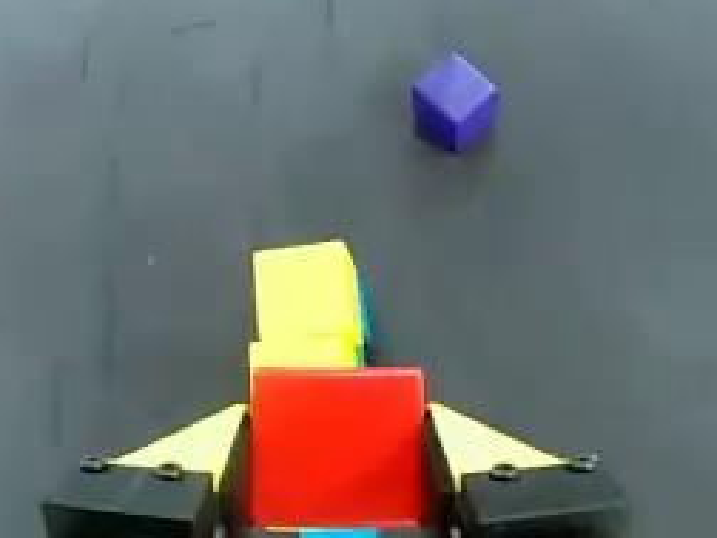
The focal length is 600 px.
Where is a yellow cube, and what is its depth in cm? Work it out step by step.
Position in the image: (311, 300)
Edges: (257, 297), (359, 297)
Apparent size = 359 - 257 = 102 px
Actual size ≈ 3.3 cm
Distance from the camera = focal length · actual size / apparent size = 600 · 3.3 / 102 = 19.4 cm
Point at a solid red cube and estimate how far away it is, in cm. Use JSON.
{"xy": [337, 436], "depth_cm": 10.4}
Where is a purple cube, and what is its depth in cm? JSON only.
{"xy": [456, 101], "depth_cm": 27.8}
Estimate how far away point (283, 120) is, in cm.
32.3
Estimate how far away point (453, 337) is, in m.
0.26
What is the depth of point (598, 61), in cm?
31.0
